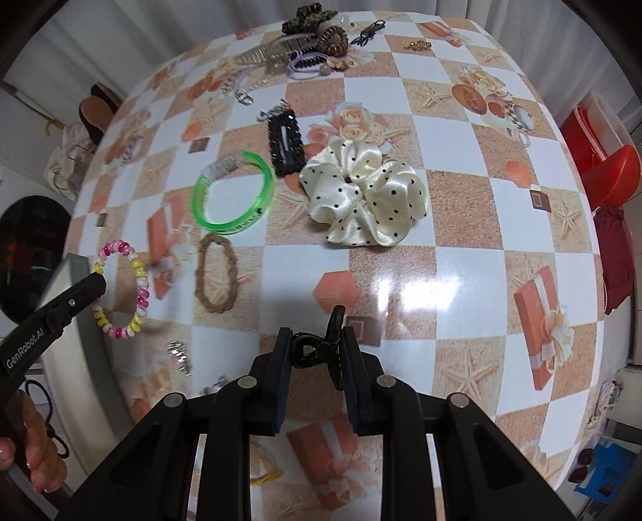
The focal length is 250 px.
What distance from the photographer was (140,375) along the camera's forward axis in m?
0.191

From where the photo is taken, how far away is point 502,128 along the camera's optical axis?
0.545 feet

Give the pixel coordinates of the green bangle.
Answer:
(235, 196)

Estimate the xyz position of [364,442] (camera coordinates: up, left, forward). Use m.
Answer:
(-0.125, -0.037, 0.149)

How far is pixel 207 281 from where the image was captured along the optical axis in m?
0.191

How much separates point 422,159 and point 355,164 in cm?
6.8

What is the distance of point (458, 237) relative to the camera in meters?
0.162

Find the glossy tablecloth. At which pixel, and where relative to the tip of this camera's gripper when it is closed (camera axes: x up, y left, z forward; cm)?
(405, 289), offset (2.6, -6.2, 3.4)

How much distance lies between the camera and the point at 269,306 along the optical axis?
0.585ft

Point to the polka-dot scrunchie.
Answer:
[365,192]

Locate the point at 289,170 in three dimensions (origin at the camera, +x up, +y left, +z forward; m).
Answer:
(0.085, 0.021, 0.189)

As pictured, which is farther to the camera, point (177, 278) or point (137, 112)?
point (137, 112)

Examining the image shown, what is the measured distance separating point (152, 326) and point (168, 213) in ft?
0.368

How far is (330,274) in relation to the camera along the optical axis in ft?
0.573

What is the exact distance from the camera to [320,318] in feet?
0.559

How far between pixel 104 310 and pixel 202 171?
0.202 m

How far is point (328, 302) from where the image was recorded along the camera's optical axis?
0.171 m

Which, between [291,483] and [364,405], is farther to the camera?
[291,483]

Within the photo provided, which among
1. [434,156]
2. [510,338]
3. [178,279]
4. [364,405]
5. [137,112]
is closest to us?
[364,405]

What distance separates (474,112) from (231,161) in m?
0.256
